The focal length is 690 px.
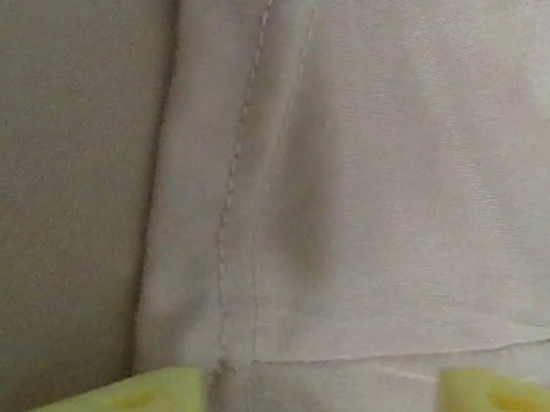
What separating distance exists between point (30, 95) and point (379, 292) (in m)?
0.069

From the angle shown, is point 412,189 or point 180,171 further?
point 412,189

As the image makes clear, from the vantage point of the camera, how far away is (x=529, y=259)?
0.145m

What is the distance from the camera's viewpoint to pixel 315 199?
0.357 feet

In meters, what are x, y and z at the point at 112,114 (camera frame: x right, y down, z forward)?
(-0.020, -0.012, 0.087)

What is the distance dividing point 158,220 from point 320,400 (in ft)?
0.163

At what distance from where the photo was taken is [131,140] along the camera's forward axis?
3.52 inches

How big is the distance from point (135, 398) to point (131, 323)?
16mm

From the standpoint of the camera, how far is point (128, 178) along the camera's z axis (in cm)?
9.1

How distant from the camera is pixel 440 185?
4.82 inches

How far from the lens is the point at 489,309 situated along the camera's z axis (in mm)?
143

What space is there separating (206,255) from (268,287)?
0.014 m

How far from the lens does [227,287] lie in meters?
0.104

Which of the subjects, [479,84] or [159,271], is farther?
[479,84]

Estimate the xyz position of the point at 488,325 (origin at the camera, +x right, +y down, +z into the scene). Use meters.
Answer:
(0.045, 0.025, 0.144)

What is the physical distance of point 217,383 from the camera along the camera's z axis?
108 millimetres

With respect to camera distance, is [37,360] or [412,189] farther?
[412,189]

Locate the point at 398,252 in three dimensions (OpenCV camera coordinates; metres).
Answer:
(0.022, 0.008, 0.121)

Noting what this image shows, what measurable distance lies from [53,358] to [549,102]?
103mm

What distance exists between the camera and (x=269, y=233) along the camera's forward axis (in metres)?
0.106
